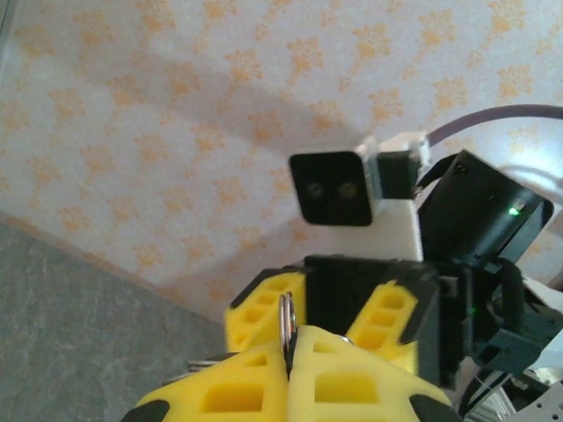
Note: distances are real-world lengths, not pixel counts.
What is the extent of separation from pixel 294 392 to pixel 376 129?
592mm

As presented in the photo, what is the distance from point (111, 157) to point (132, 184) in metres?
0.05

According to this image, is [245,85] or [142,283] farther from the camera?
[142,283]

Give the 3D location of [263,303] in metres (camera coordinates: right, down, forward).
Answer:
(-0.008, 0.044, 0.190)

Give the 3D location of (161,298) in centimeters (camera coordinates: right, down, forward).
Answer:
(-20.8, 15.1, 69.4)

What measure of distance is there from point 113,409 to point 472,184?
0.48m

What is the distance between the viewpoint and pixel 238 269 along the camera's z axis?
2.374 ft

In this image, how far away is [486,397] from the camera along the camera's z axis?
0.74 m

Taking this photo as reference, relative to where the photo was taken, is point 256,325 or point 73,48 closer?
point 256,325

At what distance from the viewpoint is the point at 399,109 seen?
0.60 metres

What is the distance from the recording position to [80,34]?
0.57 m

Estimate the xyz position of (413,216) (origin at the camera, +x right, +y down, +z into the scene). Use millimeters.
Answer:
(66, 2, 199)

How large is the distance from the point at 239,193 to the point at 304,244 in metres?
0.14

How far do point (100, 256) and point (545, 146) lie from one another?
774 mm

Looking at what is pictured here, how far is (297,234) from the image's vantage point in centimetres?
69.2

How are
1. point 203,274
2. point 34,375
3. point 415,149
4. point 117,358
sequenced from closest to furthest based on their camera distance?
point 415,149 < point 34,375 < point 117,358 < point 203,274

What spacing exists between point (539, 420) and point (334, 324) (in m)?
0.35

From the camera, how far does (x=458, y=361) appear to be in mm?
190

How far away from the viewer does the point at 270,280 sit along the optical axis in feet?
0.66

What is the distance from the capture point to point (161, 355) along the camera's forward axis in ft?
1.95

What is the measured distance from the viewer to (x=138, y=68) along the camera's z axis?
1.941 feet

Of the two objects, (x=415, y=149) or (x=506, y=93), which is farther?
(x=506, y=93)

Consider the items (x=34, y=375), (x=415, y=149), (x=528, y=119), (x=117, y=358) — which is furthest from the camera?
(x=528, y=119)
